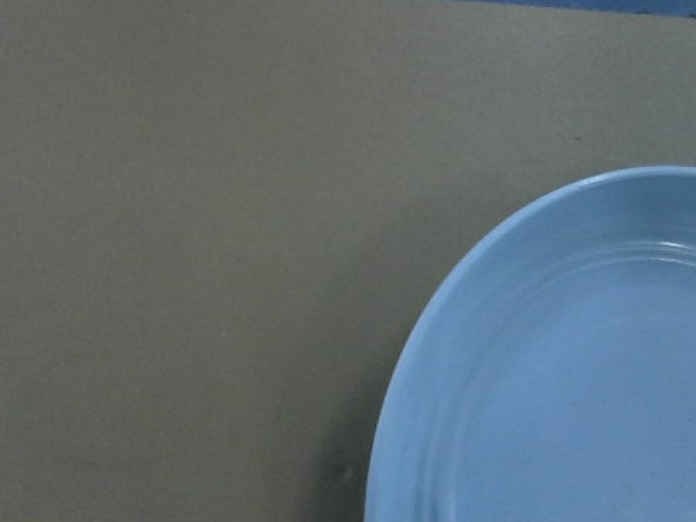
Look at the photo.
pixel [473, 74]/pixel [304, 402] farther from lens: Pixel [473, 74]
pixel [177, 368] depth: 18 centimetres
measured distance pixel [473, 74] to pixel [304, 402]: 12 centimetres
